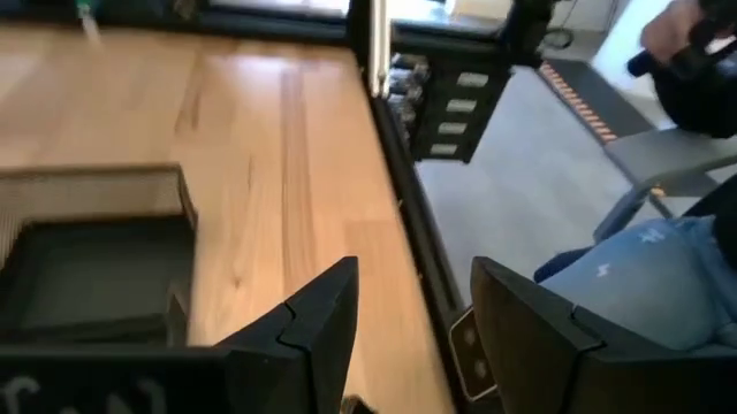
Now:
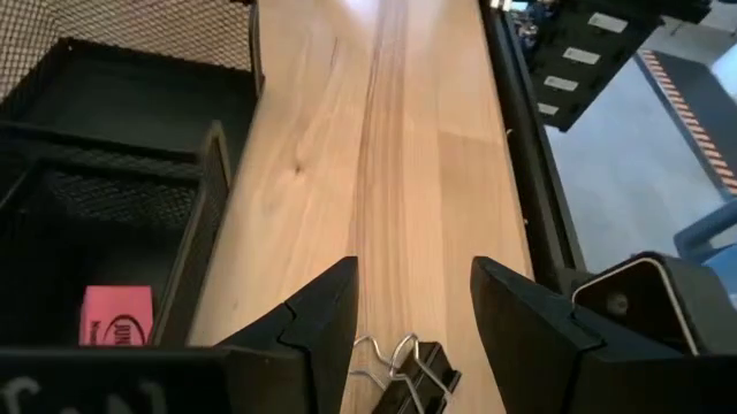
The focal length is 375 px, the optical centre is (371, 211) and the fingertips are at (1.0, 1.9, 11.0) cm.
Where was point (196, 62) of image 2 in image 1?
[137, 215]
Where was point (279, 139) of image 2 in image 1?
[218, 262]
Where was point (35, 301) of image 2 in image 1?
out of view
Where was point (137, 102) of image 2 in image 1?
[97, 262]
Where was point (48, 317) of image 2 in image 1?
out of view
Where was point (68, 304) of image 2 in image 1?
out of view
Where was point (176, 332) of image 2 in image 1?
out of view
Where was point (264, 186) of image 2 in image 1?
[213, 306]
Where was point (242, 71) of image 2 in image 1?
[176, 216]
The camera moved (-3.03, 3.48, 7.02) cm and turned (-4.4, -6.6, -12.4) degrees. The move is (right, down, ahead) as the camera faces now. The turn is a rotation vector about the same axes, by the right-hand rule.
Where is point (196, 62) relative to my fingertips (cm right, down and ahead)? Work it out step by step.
In image 1: (137, 215)
Lens distortion: small
Without the rotation = (137, 215) rotated by (4.4, 6.6, 12.4) degrees = (199, 144)
Disparity in y = 144 - 62 = 82 px
Pixels from centre = 144 - 211 = -67 px
Depth = (focal length * move down - pixels from centre * move ahead) / disparity = (375 * 3.48 - (-67) * 7.02) / 82 = (1305 - (-470.34)) / 82 = 1775.34 / 82 = 21.7 cm
Right of the camera: about -10.2 cm
Down from the camera: about -8.7 cm
From the fingertips = (right, down, depth) - fingertips = (-10.2, -8.7, 21.7) - (1.0, 1.9, 11.0) = (-11.2, -10.6, 10.7) cm
Between the fingers? no
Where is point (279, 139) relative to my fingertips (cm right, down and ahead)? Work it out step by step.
In image 1: (218, 262)
Lens distortion: small
Without the rotation = (218, 262) rotated by (4.4, 6.6, 12.4) degrees = (263, 204)
Disparity in y = 204 - 139 = 65 px
Pixels from centre = 204 - 211 = -7 px
Depth = (focal length * move down - pixels from centre * move ahead) / disparity = (375 * 3.48 - (-7) * 7.02) / 65 = (1305 - (-49.14)) / 65 = 1354.14 / 65 = 20.8 cm
Right of the camera = (x - centre x) * depth / focal length = (279 - 371) * 20.8 / 375 = -5.1 cm
Down from the camera = (y - centre y) * depth / focal length = (139 - 211) * 20.8 / 375 = -4.0 cm
From the fingertips = (right, down, depth) - fingertips = (-5.1, -4.0, 20.8) - (1.0, 1.9, 11.0) = (-6.1, -5.9, 9.8) cm
Between the fingers? no
